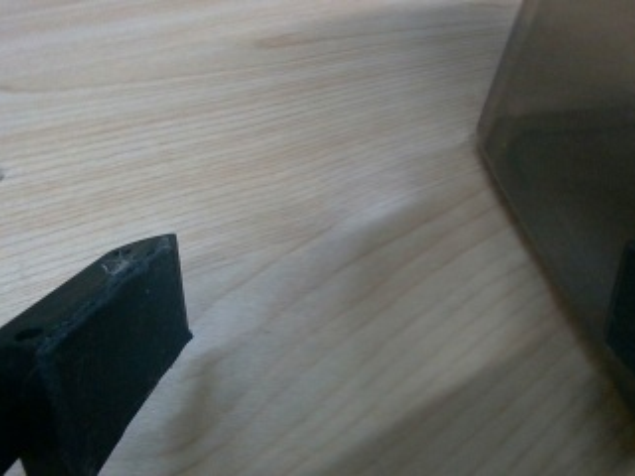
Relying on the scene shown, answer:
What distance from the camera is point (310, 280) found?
12.5 centimetres

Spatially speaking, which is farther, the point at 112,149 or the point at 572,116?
the point at 112,149

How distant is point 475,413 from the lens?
0.354 ft

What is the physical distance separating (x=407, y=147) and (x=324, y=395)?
9.3 centimetres

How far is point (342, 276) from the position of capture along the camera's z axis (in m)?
0.126

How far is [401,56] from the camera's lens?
7.32 inches

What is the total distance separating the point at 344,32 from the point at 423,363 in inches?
5.83

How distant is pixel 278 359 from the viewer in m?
0.112

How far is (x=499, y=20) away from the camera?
211mm

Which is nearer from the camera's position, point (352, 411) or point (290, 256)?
point (352, 411)

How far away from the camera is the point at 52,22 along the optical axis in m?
0.176

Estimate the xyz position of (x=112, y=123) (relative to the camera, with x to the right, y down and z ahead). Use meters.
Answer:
(-0.068, -0.038, 0.150)

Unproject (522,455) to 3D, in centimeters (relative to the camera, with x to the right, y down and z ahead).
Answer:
(5.2, 5.5, 10.3)

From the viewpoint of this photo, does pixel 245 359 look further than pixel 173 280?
Yes

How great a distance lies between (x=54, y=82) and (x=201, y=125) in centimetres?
5.4

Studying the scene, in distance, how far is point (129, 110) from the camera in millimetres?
154

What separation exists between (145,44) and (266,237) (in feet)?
0.331

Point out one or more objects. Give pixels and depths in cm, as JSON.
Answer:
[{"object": "smoky translucent wall", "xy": [630, 127], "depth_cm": 8.6}]
